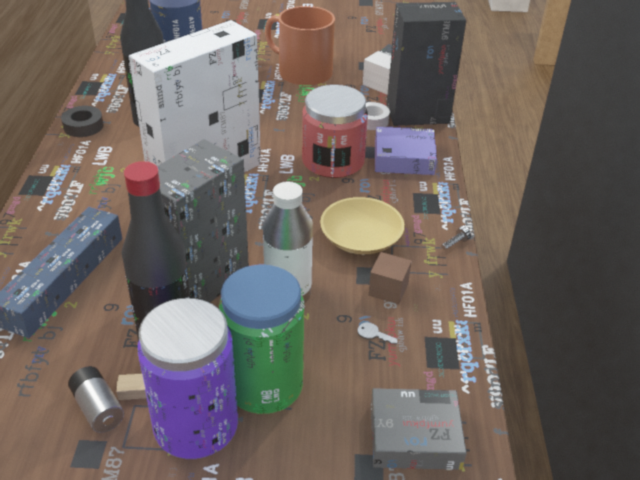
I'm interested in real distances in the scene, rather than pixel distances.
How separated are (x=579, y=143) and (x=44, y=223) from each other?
101.5 cm

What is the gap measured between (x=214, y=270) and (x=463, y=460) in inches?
13.34

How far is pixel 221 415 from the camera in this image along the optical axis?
0.699 metres

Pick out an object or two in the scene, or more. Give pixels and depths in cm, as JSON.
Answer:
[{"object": "box", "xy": [417, 429], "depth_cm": 72.5}, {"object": "bottle", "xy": [151, 246], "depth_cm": 71.3}]

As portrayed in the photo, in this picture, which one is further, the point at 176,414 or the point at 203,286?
the point at 203,286

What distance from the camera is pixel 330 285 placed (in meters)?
0.911

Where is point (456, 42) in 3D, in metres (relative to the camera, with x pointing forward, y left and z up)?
(1.103, -0.196, 0.284)

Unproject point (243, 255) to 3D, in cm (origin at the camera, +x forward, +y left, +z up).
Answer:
(89.6, 8.9, -1.8)

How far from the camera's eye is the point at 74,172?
1071mm

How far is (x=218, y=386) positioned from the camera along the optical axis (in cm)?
67.2

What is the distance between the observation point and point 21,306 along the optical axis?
817mm

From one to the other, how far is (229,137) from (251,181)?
0.073 meters

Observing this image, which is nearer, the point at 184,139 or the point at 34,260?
the point at 34,260

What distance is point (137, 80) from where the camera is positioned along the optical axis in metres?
0.927

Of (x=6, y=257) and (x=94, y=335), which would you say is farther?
(x=6, y=257)

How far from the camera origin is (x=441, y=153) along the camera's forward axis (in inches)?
44.48

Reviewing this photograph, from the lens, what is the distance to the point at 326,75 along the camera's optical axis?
1.279 m

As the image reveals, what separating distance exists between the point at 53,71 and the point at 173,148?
2.066 ft
